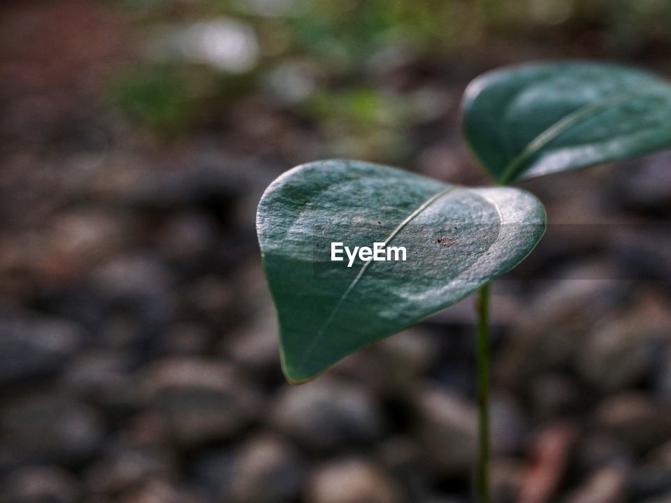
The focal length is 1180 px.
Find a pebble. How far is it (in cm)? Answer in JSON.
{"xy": [200, 398], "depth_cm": 24.0}
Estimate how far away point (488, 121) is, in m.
0.183
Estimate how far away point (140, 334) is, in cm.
26.8
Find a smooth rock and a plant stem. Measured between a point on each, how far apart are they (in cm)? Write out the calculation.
Smooth rock: at (328, 413), depth ≈ 23.5 cm
Plant stem: at (484, 397), depth ≈ 17.0 cm
Offset across the image ≈ 3.1 cm
Depth offset = 23.5 − 17.0 = 6.5 cm
Total distance = √(offset across the image² + depth offset²) = √(3.1² + 6.5²) = 7.2 cm
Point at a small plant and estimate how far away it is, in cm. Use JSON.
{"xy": [451, 213], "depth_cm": 15.2}
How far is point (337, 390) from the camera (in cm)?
23.9
